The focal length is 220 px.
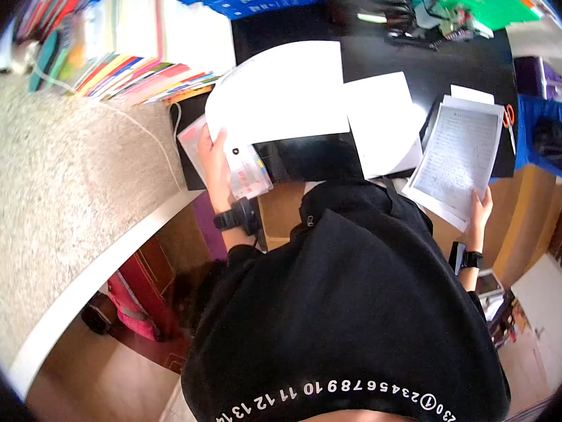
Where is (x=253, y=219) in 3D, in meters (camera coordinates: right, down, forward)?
(-0.051, 0.016, 0.395)

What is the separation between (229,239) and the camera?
41.6 centimetres

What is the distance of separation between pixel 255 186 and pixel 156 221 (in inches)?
13.95

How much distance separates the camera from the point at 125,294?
6.771 ft

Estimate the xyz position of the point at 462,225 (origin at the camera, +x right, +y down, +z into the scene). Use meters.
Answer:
(0.443, 0.041, 0.386)

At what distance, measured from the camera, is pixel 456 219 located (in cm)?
40.0

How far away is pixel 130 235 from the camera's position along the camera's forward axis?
1.697 feet

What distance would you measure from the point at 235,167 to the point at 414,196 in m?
0.55

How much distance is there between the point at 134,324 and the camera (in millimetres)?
2210

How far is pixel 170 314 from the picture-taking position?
196.3 centimetres

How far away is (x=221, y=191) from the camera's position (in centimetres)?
40.1

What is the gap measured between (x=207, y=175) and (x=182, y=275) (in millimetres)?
1716

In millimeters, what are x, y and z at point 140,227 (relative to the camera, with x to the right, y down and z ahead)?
(-430, 52, 555)

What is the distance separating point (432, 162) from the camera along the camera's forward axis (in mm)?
474

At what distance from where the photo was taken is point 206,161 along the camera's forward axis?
0.39 metres
